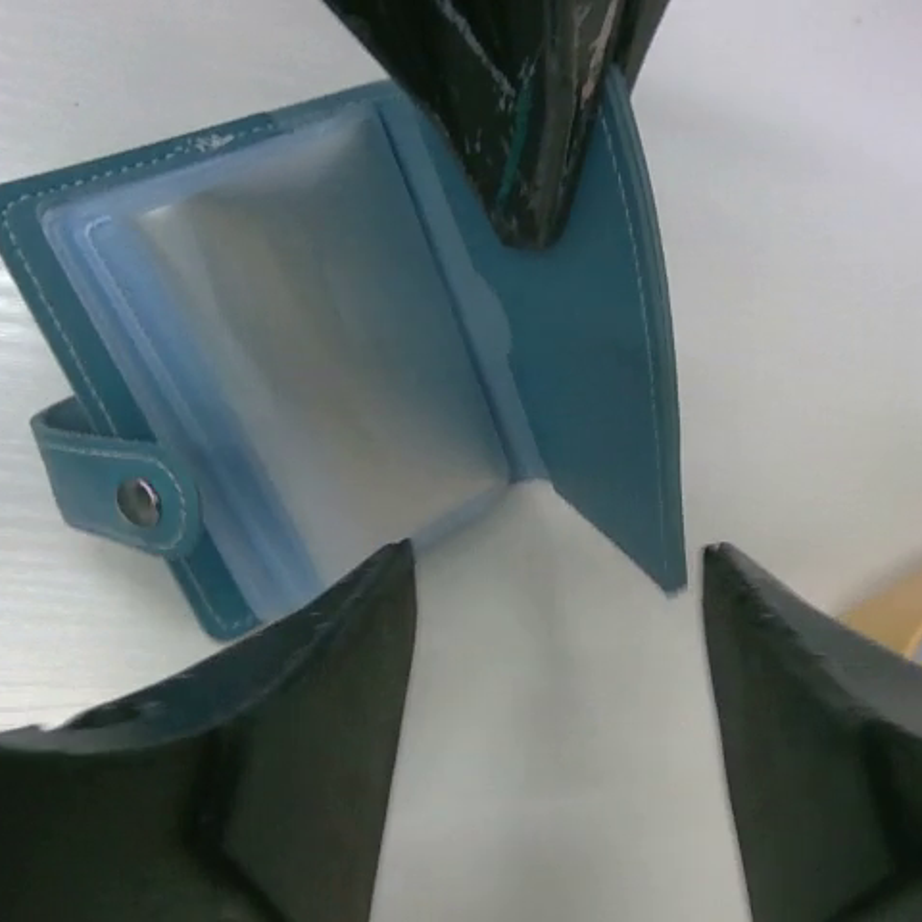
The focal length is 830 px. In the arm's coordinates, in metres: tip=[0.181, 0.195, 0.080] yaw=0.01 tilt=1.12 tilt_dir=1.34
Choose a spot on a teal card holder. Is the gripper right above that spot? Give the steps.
Teal card holder: pixel (340, 365)
Spot straight below the gripper: (436, 574)
Error right in the image: about -0.031 m
Error up in the image: about 0.044 m
Image right, in the arm's axes = (cos(yaw), sin(yaw)) = (cos(0.01), sin(0.01)) = (1.000, 0.010)
Image up, in the arm's axes = (-sin(yaw), cos(yaw)) = (-0.010, 1.000)
Move = error right * image right + error up * image up = -0.031 * (1.000, 0.010) + 0.044 * (-0.010, 1.000) = (-0.031, 0.044) m
New position = tip + move = (0.181, 0.195) + (-0.031, 0.044) = (0.150, 0.239) m
Length of the move = sqrt((-0.031)^2 + 0.044^2) = 0.054 m
Lined up (within 0.02 m)? 0.054 >= 0.02, so no
